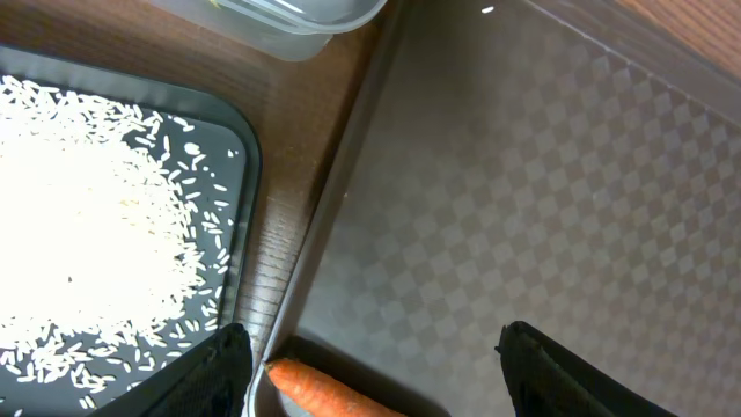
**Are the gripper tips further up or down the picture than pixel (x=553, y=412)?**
up

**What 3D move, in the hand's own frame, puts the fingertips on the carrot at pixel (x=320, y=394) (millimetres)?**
26 left, 92 down, 56 forward

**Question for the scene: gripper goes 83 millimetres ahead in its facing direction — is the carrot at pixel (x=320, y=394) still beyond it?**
nope

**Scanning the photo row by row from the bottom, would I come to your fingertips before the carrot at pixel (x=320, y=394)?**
nope

